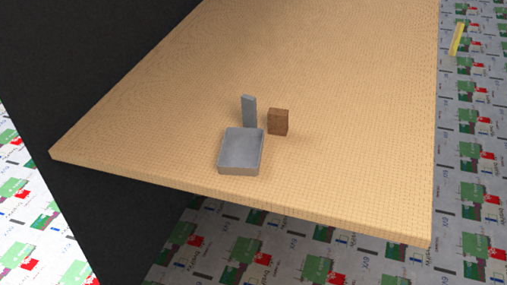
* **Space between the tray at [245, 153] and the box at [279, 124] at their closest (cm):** 1.4 centimetres
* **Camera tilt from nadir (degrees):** 48°
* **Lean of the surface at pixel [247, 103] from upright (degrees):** 0°
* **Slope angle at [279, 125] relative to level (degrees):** 90°
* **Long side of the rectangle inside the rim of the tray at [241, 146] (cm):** 12.4 centimetres
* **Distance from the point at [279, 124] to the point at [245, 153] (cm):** 10.2 centimetres
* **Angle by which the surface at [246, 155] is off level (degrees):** 0°
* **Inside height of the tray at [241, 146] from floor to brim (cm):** 2.3 centimetres
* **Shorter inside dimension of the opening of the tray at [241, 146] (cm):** 8.3 centimetres
